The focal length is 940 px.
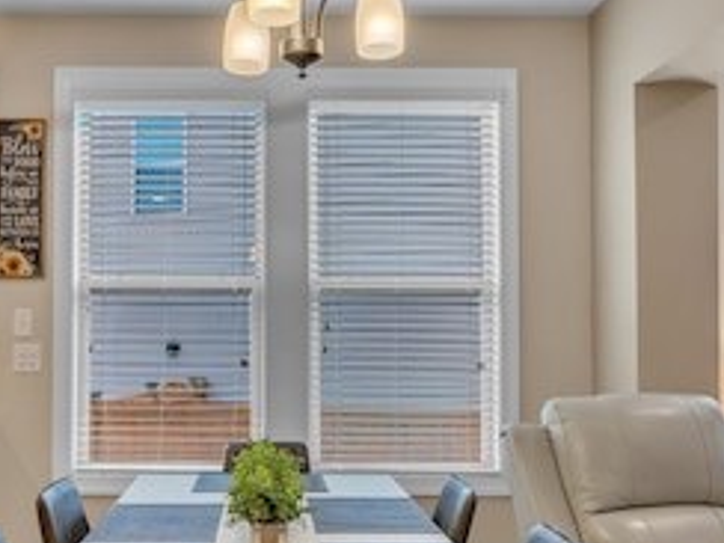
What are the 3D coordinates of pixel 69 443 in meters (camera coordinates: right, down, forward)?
(-1.33, 0.78, 4.11)

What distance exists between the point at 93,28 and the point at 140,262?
1101mm

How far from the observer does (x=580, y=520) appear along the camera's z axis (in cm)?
296

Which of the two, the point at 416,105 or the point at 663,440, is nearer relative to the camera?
the point at 663,440

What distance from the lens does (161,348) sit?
4234mm

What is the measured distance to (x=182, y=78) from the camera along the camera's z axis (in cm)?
426

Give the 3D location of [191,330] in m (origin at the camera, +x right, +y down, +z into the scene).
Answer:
(-0.80, 0.28, 4.26)

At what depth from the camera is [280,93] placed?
4.31 meters

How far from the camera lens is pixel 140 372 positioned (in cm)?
422

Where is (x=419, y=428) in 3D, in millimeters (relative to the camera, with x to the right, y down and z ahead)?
(252, 725, 4303)

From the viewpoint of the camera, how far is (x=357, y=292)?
433cm

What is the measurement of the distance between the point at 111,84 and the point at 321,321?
145cm

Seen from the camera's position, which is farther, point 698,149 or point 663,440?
point 698,149

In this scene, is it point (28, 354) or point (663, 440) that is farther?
point (28, 354)

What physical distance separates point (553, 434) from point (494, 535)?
1.33m

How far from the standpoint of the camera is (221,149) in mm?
4302

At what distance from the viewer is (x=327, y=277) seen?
14.1 feet

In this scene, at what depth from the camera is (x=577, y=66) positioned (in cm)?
448

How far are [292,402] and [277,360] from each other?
0.20 metres

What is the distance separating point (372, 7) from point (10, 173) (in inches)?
101

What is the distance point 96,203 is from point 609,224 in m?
2.31
